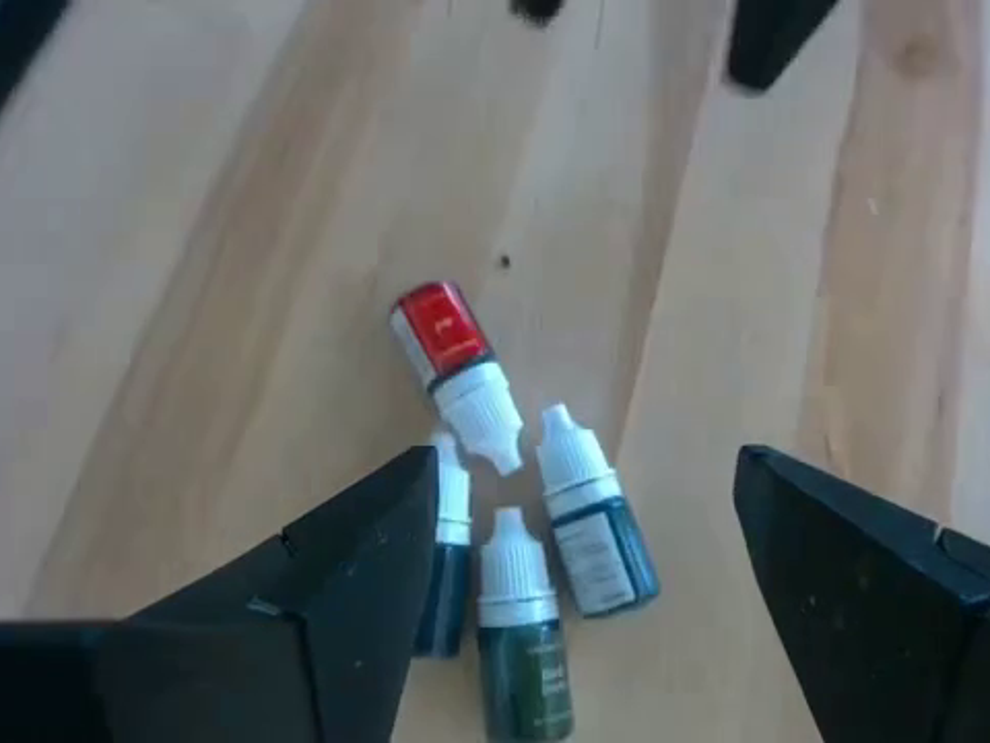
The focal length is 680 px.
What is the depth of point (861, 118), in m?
0.205
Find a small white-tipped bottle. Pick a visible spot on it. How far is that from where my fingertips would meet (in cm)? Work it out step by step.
Where the fingertips would meet: pixel (605, 486), depth ≈ 10.9 cm
Small white-tipped bottle: pixel (595, 527), depth ≈ 14.9 cm
Forward = object depth − fingertip depth = 14.9 − 10.9 = 4.0 cm
Right of the fingertips ≈ 0.2 cm
Down from the fingertips ≈ 1.6 cm
Distance = √(forward² + right² + down²) = √(4.0² + 0.2² + 1.6²) = 4.3 cm
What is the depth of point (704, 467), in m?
0.171
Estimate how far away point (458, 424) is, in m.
0.157
